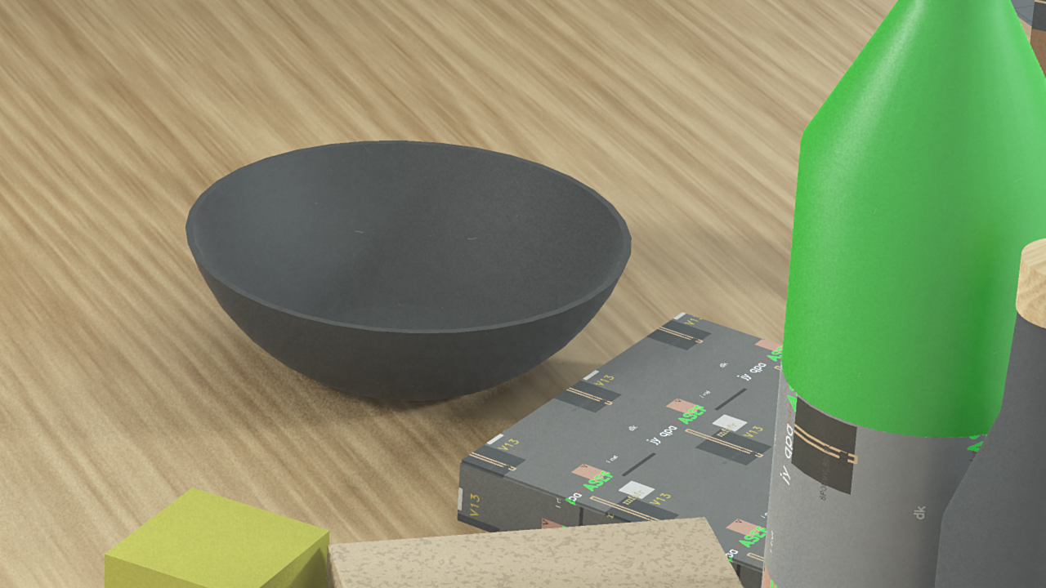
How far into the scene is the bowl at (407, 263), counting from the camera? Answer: About 5.7 feet
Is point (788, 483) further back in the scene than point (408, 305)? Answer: No
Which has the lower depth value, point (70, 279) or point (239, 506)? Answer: Point (239, 506)
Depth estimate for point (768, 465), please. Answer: About 5.1 feet
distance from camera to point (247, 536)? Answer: About 4.7 feet
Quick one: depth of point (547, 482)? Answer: About 5.1 feet
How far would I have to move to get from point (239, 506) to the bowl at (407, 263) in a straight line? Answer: About 1.0 feet
